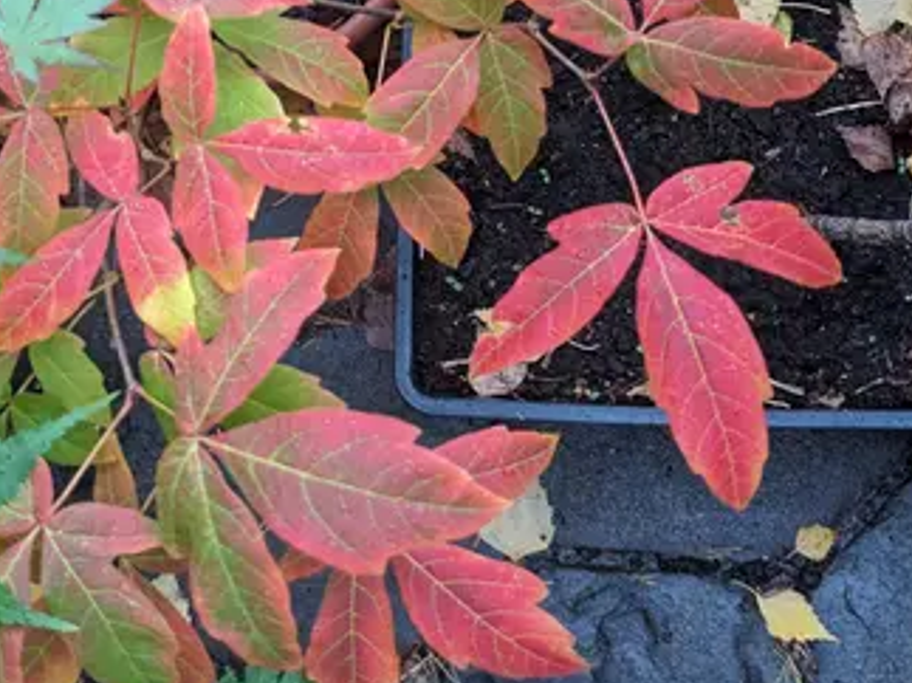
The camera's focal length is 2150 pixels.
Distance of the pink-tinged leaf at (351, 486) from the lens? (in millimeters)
about 694 mm
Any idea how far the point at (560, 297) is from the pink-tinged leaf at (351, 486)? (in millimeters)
about 101 mm
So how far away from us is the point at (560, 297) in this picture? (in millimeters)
about 741 mm
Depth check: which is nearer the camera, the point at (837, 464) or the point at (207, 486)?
the point at (207, 486)
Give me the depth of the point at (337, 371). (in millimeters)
about 1126 mm
